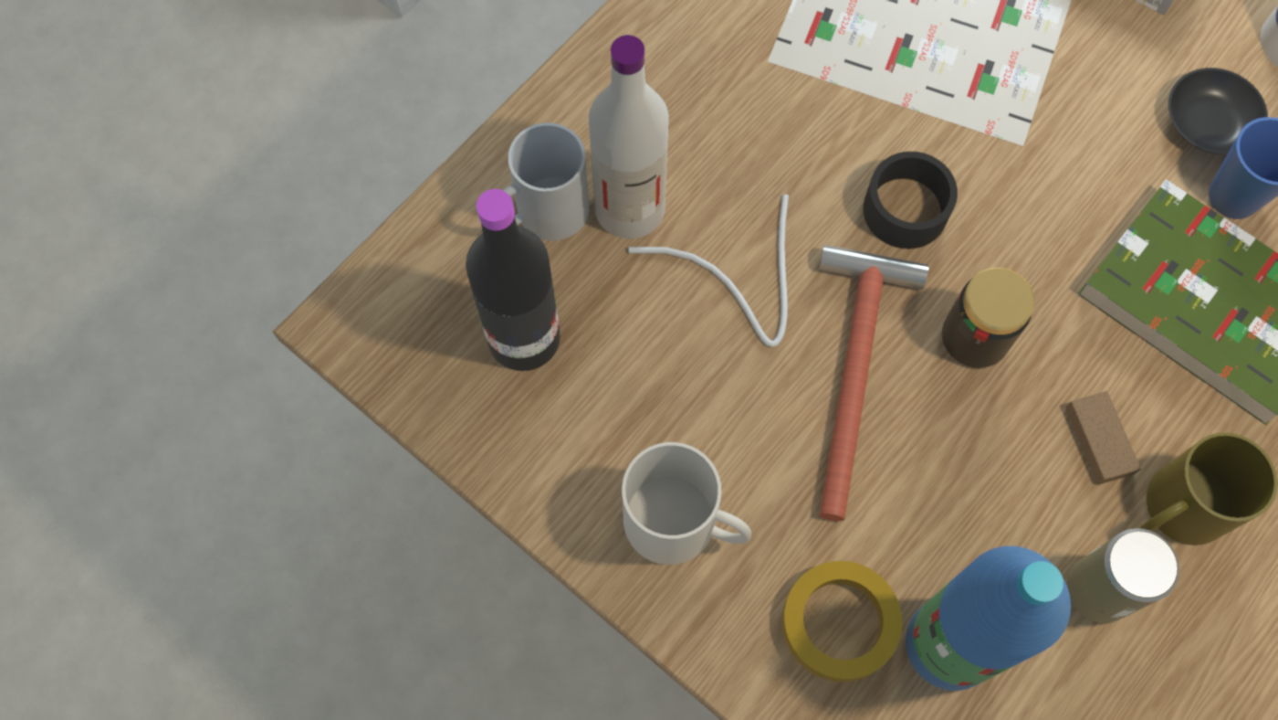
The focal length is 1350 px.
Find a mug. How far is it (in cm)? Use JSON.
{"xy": [1219, 484], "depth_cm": 134.0}
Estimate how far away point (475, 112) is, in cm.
250.6
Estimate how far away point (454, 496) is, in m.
2.25
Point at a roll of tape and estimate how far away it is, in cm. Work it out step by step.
Position in the image: (923, 174)
Edges: (888, 244), (930, 155)
Apparent size = sqrt((930 - 888)**2 + (244 - 155)**2) = 98 px
Real size ~ 10.4 cm
Distance = focal length * real size / apparent size = 1350 * 10.4 / 98 = 143.3 cm
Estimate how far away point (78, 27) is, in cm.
257.0
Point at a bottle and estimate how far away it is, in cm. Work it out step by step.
Position in the image: (989, 619)
Edges: (961, 571), (1011, 667)
Apparent size = sqrt((1011 - 961)**2 + (667 - 571)**2) = 108 px
Real size ~ 8.7 cm
Distance = focal length * real size / apparent size = 1350 * 8.7 / 108 = 108.7 cm
